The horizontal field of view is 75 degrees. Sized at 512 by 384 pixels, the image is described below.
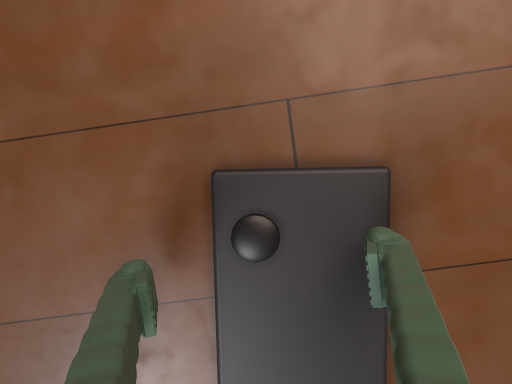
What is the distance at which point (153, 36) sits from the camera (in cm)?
23.7

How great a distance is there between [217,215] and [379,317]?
0.462ft

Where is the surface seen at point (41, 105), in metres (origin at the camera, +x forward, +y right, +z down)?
(0.244, -0.158, -0.064)

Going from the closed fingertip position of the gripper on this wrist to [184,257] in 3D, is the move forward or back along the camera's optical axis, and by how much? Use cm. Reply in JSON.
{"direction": "forward", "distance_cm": 2.6}

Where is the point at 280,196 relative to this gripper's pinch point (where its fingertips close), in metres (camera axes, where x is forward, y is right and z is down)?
(0.010, 0.015, -0.051)

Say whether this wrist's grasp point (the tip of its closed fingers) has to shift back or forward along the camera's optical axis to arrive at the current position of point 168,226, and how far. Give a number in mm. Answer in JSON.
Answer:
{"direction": "forward", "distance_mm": 24}

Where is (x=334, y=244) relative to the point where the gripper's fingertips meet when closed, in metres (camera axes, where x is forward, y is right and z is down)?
(0.012, 0.054, -0.016)

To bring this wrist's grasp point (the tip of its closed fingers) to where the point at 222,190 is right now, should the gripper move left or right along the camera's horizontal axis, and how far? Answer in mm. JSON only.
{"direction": "left", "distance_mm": 26}

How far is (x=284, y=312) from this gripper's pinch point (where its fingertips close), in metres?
0.04

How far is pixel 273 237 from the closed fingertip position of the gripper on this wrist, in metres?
0.03

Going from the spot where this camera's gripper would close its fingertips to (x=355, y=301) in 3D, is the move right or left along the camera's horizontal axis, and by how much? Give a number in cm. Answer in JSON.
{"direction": "right", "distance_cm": 7.1}

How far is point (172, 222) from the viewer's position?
25.1cm

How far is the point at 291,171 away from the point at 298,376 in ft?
0.51

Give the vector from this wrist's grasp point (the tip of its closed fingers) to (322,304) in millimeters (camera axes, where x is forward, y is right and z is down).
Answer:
(17, 47, 29)

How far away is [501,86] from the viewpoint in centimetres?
23.5

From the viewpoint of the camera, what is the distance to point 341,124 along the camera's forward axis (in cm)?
24.1

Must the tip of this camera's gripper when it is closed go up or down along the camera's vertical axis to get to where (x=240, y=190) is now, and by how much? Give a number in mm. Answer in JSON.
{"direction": "up", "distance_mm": 55}

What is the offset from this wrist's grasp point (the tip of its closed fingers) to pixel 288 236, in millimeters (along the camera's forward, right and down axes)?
(12, 21, -22)

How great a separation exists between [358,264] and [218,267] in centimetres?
10.2

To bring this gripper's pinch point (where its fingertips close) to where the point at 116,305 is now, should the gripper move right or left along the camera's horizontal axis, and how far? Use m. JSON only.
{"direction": "left", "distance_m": 0.073}
